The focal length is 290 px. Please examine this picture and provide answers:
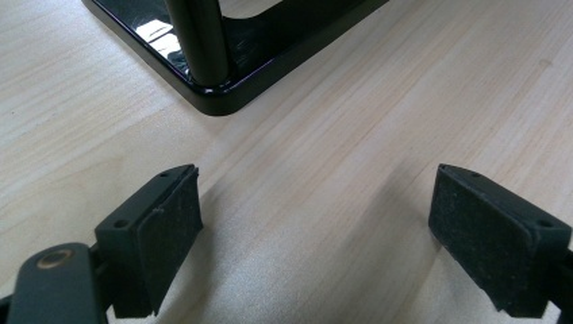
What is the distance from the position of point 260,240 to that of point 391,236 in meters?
0.04

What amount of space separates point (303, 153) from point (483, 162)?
0.07 metres

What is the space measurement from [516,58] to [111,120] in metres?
0.19

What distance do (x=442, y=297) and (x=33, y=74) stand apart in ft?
0.62

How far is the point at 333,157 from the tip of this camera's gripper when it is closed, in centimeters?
1.3

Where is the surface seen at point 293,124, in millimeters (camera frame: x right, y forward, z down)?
(3, 123, -16)

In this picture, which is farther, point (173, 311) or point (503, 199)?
point (173, 311)

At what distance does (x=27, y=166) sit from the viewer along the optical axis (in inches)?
4.40

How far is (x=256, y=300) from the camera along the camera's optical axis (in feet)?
0.30

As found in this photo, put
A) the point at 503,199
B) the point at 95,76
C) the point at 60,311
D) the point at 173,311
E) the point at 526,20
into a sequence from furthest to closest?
the point at 526,20 > the point at 95,76 > the point at 173,311 > the point at 503,199 > the point at 60,311

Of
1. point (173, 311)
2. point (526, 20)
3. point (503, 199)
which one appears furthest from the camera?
point (526, 20)

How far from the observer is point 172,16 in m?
0.10

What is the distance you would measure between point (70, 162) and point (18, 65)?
6.6 cm

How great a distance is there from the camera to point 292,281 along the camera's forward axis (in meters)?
0.09

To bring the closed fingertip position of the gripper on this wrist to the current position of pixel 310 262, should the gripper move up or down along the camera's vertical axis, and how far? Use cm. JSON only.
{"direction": "down", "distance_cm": 2.6}

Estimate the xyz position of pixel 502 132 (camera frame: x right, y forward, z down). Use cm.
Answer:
(9.0, 12.2, -1.2)

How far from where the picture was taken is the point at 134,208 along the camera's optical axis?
0.07 metres

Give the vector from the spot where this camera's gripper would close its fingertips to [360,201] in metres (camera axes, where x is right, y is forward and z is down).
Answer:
(0.017, -0.007, 0.007)

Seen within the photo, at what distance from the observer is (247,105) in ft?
0.42

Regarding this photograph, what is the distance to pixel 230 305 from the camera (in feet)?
0.30

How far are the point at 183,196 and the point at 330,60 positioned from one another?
0.322 feet

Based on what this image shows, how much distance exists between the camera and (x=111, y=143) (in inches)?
4.61

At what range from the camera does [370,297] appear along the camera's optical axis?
9.2cm

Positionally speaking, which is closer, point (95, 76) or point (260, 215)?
point (260, 215)

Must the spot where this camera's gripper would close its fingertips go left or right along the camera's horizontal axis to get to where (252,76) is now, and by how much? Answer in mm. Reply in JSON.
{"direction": "left", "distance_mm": 24}

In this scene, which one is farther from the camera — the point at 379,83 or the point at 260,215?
the point at 379,83

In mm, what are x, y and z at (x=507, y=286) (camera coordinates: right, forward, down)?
(48, 63, 27)
